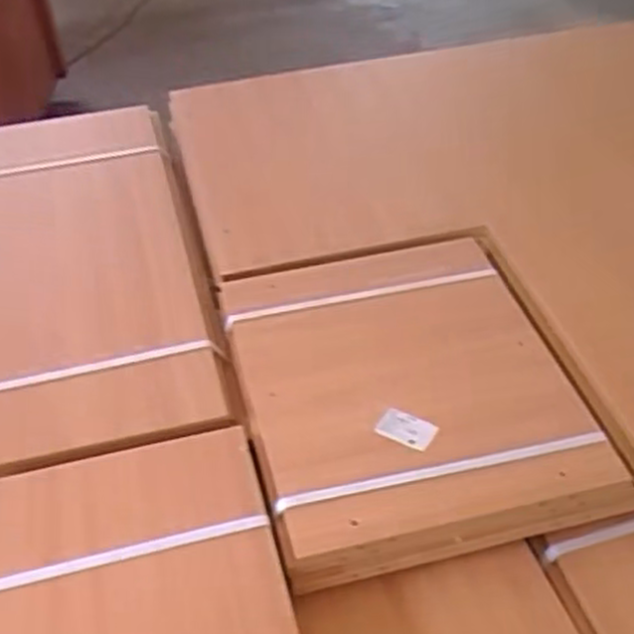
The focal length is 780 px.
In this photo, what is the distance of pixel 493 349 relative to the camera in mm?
928

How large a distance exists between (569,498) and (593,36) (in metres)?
0.982

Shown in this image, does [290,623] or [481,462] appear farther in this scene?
[481,462]

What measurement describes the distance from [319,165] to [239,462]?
2.784ft

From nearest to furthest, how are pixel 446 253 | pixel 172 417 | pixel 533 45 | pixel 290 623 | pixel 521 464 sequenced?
pixel 290 623 < pixel 521 464 < pixel 172 417 < pixel 446 253 < pixel 533 45

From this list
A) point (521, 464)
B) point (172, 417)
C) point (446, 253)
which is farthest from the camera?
point (446, 253)

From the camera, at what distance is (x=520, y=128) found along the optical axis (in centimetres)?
146.0

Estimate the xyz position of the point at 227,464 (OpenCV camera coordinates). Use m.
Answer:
(-0.095, 0.157, 0.813)

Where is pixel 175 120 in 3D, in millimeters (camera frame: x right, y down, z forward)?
(-262, -357, 1496)

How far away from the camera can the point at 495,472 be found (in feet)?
2.592

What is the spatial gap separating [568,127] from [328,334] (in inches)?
27.89

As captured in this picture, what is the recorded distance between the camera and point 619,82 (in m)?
1.348

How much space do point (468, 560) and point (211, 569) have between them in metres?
0.259

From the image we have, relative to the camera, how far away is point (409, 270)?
3.452ft

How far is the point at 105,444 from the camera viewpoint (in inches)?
32.69

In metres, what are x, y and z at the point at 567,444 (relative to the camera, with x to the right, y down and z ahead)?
(0.264, 0.136, 0.813)

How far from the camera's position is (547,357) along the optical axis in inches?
36.08

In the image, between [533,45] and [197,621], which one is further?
[533,45]

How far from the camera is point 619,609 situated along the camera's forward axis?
745mm

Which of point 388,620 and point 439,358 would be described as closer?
point 388,620

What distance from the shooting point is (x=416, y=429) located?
836mm

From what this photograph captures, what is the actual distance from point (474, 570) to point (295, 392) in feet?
0.914

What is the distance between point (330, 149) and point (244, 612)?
3.408ft
